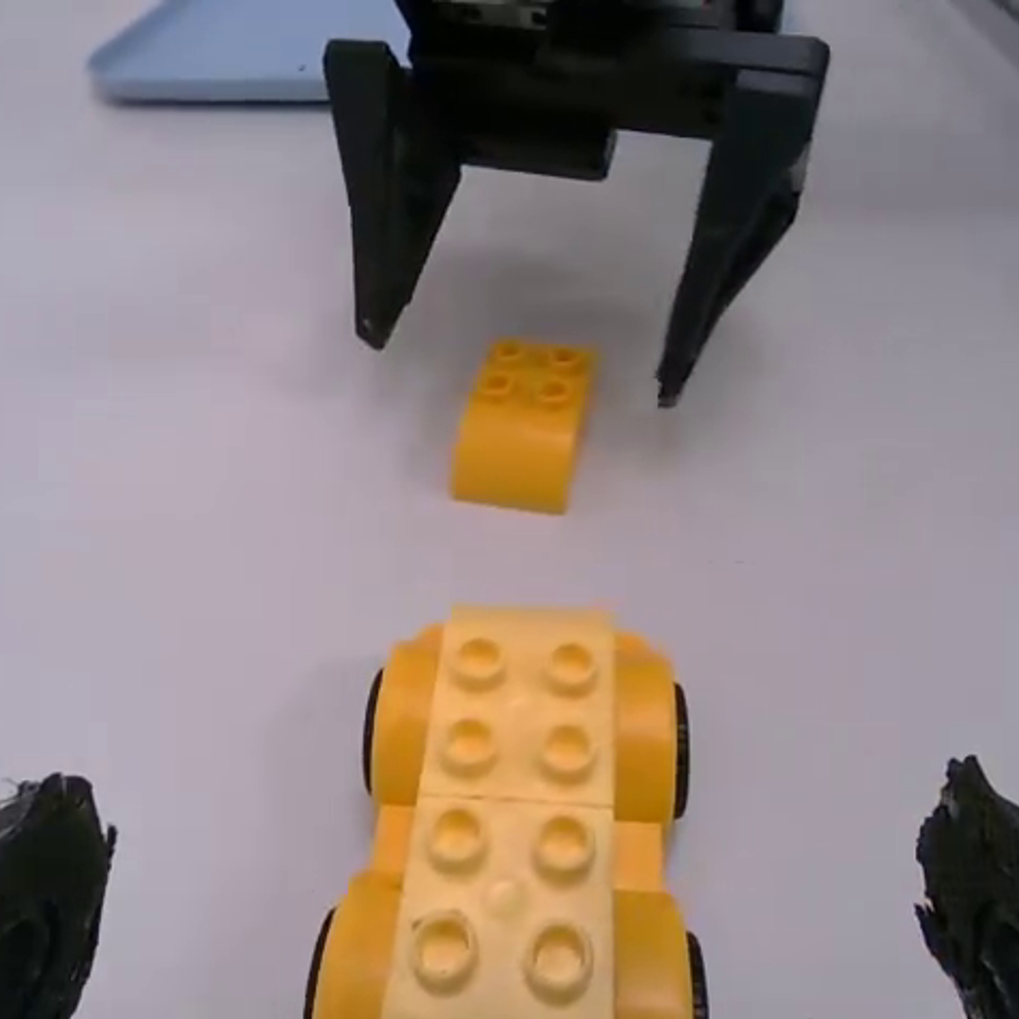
the orange-yellow block - width: 3 cm.
distance camera to the orange-yellow block: 23 cm.
sensor-to-studded yellow car distance: 14 cm.
